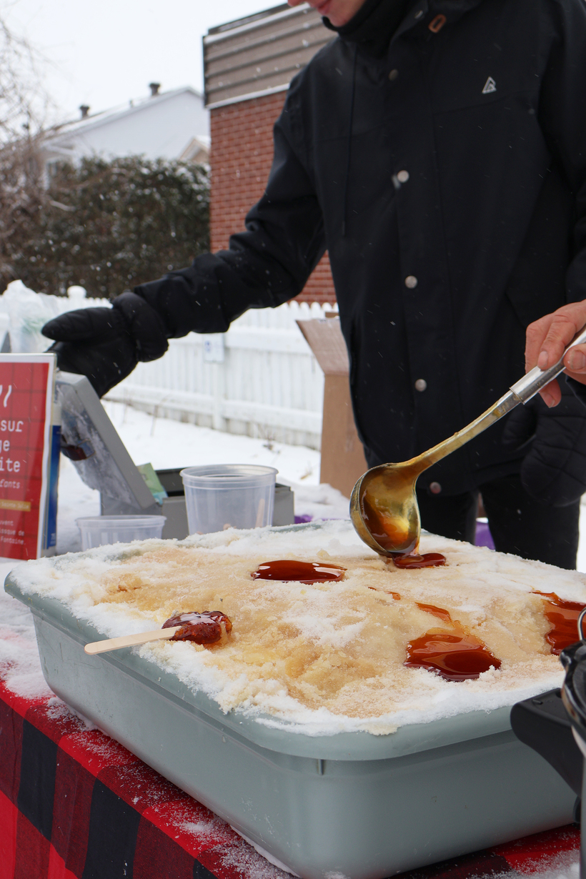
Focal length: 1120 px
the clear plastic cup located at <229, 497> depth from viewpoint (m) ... 1.574
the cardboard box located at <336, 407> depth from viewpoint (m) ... 2.413
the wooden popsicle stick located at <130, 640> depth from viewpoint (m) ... 1.063
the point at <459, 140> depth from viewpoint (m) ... 1.672
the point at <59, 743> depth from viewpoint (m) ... 1.150
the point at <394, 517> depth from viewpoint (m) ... 1.396
